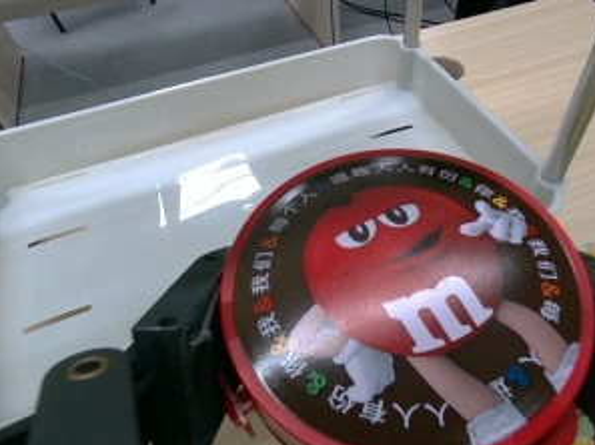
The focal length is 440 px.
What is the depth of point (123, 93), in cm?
167.1
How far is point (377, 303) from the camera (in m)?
0.076
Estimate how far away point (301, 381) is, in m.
0.069
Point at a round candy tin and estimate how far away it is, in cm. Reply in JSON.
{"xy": [407, 297], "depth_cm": 7.7}
